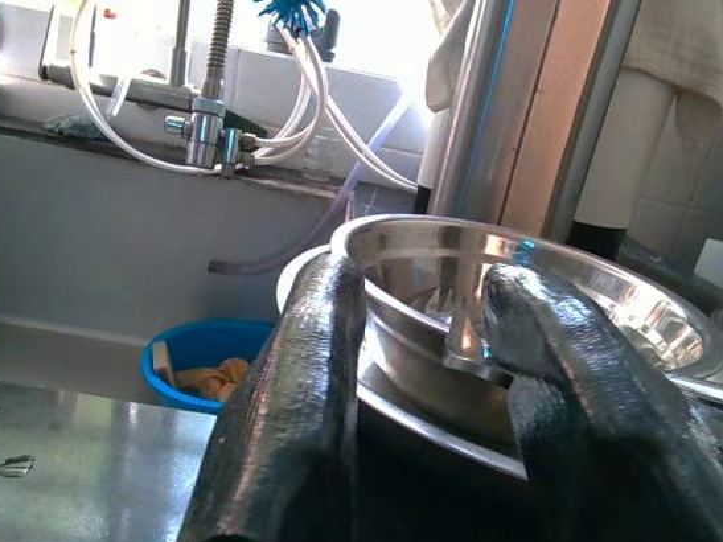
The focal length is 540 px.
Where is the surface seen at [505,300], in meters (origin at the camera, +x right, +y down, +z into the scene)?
(0.024, 0.005, 0.087)

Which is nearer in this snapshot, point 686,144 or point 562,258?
point 562,258

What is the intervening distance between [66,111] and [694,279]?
68.2 cm

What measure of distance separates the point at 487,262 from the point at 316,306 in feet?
0.645

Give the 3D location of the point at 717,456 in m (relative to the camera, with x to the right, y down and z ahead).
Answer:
(0.039, 0.020, 0.058)

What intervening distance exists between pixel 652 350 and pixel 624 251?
0.392 meters

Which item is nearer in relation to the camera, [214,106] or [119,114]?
[214,106]

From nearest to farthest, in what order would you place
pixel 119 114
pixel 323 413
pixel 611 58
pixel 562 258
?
pixel 323 413 → pixel 562 258 → pixel 611 58 → pixel 119 114

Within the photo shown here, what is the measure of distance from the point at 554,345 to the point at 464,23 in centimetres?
42.9

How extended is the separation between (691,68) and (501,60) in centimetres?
22.0

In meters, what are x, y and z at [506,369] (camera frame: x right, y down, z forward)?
(0.025, 0.017, 0.090)

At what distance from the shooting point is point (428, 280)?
24.8cm

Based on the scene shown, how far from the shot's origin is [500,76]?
36.3 centimetres

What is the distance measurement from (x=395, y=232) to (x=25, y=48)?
1.857 feet

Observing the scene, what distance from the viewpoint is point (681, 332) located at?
20.1 centimetres

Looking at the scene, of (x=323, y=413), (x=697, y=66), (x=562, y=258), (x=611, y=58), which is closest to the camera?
(x=323, y=413)

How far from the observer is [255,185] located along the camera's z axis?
562 mm

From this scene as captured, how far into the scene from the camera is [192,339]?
588 millimetres

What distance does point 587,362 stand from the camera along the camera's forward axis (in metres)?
0.066

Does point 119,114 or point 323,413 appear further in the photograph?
point 119,114

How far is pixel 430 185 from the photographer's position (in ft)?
1.630

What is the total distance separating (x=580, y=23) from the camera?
34.5 cm

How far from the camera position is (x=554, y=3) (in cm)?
34.3
